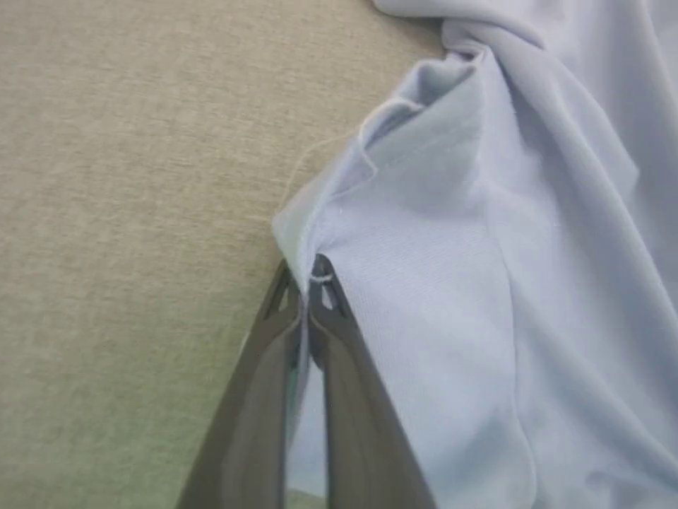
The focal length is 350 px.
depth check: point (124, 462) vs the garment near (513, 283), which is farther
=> garment near (513, 283)
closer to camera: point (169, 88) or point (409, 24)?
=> point (169, 88)
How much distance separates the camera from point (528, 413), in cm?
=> 14.3
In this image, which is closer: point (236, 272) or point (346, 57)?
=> point (236, 272)
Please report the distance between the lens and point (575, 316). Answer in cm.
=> 16.7
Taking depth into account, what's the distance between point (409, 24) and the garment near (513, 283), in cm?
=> 16.2
